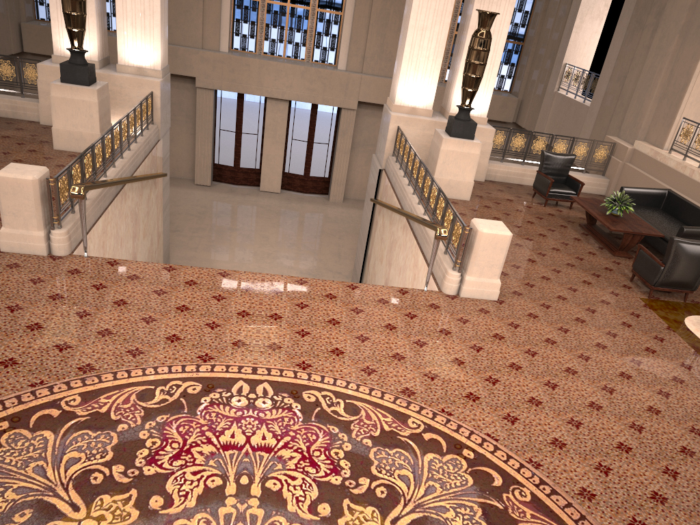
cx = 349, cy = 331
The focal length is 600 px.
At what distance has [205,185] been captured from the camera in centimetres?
1785

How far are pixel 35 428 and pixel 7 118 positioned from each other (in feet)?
27.4

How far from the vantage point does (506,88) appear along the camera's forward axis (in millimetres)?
17900

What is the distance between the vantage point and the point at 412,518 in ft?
12.7

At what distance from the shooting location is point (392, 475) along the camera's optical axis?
419 centimetres

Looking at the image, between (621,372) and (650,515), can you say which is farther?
(621,372)

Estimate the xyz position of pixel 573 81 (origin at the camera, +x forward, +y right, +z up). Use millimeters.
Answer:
(15452, 5744, 6413)

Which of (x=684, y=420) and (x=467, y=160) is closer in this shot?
(x=684, y=420)

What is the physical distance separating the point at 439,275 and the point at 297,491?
12.5ft

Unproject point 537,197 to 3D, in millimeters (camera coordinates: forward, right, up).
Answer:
(10959, 3415, 2434)

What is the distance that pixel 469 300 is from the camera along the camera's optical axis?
268 inches

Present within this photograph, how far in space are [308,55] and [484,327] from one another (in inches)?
530

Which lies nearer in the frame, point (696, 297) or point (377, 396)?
point (377, 396)

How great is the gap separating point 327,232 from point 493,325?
33.8ft

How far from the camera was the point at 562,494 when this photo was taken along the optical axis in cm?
428

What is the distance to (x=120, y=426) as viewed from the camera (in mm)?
4204

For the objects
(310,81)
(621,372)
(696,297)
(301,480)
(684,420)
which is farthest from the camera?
(310,81)

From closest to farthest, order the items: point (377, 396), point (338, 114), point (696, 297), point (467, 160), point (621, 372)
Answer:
1. point (377, 396)
2. point (621, 372)
3. point (696, 297)
4. point (467, 160)
5. point (338, 114)

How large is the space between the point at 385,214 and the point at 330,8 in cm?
914

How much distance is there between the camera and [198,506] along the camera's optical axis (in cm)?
370

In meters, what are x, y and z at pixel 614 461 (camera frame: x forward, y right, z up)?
(4.68, 2.06, -1.01)

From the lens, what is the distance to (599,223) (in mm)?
10169

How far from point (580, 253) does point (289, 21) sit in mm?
11859
